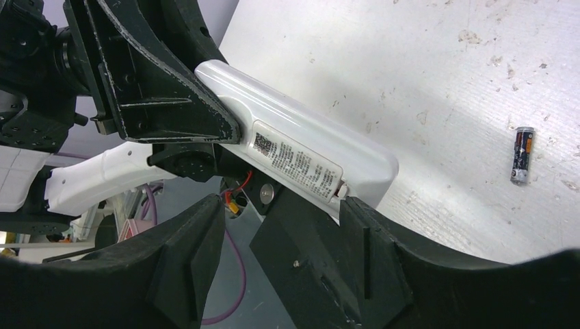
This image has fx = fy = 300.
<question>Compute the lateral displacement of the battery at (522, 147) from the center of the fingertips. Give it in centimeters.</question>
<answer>Right 18.0 centimeters</answer>
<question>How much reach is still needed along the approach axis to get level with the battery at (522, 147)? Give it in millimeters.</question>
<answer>Approx. 69 millimeters</answer>
